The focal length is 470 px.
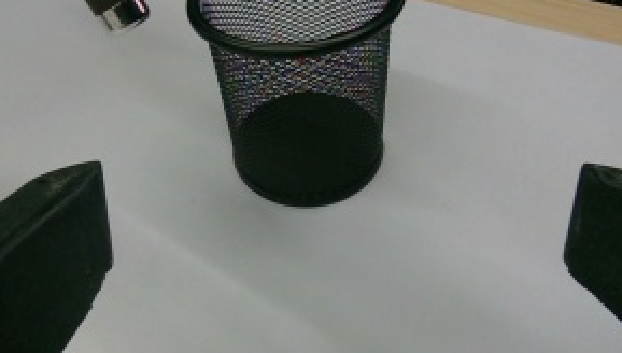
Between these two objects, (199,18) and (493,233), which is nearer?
(199,18)

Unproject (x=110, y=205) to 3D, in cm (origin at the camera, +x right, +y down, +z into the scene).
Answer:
(-10.6, 1.5, 24.4)

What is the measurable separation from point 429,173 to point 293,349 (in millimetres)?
114

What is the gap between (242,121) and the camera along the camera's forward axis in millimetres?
205

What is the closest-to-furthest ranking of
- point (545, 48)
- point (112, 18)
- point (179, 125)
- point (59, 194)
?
1. point (59, 194)
2. point (112, 18)
3. point (179, 125)
4. point (545, 48)

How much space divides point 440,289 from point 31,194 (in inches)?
6.90

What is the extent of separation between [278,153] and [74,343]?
0.119m

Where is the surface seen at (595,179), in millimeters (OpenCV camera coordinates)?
(48, 0, 81)

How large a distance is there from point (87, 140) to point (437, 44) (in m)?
0.237

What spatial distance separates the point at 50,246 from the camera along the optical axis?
65 mm

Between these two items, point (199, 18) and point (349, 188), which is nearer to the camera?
point (199, 18)

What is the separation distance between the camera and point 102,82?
311 millimetres

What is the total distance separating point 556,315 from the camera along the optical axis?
19.8cm

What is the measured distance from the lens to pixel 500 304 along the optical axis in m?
0.202

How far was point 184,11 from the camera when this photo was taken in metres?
0.365

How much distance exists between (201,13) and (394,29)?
191mm

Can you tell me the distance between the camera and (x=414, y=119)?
0.275 metres

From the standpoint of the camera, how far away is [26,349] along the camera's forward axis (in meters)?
0.060

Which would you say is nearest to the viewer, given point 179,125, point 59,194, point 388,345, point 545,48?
point 59,194

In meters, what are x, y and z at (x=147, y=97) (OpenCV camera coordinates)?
(-0.107, -0.051, 0.298)

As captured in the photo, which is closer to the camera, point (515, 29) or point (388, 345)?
point (388, 345)

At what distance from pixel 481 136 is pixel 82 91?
0.254 m

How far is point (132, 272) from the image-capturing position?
218 millimetres
